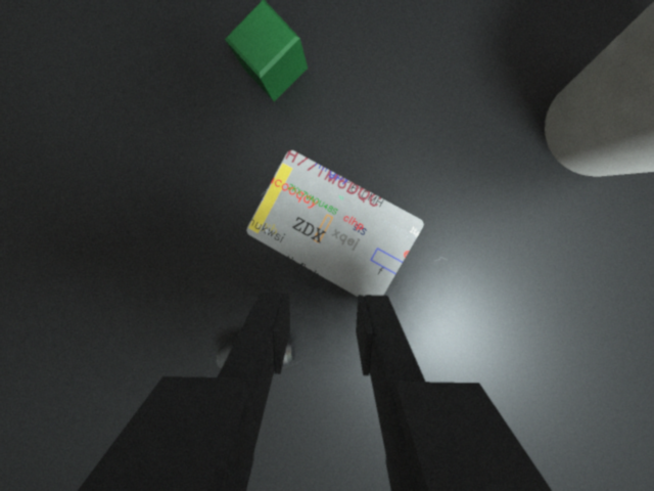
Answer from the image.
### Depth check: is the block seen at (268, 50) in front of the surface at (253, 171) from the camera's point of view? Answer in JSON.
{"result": true}

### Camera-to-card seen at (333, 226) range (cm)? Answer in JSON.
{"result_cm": 15.6}

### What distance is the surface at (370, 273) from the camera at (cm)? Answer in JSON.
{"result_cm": 15.5}

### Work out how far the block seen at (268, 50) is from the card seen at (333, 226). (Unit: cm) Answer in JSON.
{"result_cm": 9.0}

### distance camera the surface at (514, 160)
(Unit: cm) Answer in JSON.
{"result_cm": 14.8}

